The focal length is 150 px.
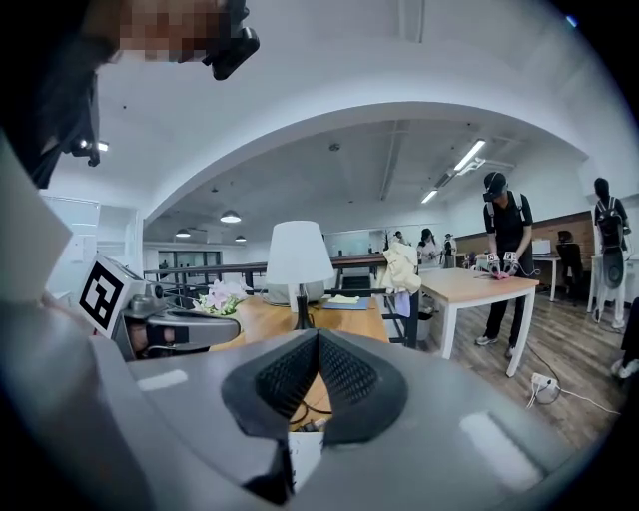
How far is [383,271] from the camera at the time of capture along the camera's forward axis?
2.984 ft

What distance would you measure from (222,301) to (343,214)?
5607 mm

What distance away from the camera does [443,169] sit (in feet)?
10.39

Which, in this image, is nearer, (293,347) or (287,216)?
(293,347)

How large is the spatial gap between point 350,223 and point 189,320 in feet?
18.85

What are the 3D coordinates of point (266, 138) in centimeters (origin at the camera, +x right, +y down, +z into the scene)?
(-48.7, -107.8, 113.5)

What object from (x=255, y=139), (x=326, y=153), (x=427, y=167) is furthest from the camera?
(x=427, y=167)

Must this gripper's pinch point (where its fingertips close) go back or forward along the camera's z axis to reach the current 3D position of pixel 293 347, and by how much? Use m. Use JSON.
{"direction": "back", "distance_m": 0.022}

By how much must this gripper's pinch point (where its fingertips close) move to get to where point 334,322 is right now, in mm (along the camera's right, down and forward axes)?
(66, 201, 435)

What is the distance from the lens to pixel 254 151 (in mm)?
1276

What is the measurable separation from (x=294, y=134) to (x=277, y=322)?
1477 mm

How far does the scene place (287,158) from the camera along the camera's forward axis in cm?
288.2

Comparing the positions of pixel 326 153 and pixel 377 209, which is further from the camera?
pixel 377 209

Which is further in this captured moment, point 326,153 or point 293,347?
point 326,153

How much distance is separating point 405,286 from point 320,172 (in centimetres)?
358.6

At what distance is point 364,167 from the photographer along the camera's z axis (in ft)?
11.07

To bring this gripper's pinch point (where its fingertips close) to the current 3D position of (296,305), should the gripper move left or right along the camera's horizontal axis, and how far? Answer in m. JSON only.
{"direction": "left", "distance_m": 0.101}

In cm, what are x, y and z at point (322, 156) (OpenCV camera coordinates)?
(8.0, -216.0, 292.2)

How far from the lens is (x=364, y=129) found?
2.20 m

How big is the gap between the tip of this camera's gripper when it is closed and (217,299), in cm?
44.4

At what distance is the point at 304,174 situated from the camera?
3.52 meters

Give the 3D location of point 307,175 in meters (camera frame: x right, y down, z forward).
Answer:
(-0.313, -2.060, 3.576)

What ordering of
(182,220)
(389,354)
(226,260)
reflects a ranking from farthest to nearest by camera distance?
1. (226,260)
2. (182,220)
3. (389,354)

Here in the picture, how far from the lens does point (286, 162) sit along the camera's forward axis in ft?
9.85

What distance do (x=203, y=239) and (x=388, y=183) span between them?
22.673 feet

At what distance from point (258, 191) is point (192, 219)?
2.97 m

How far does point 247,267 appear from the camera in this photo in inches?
46.54
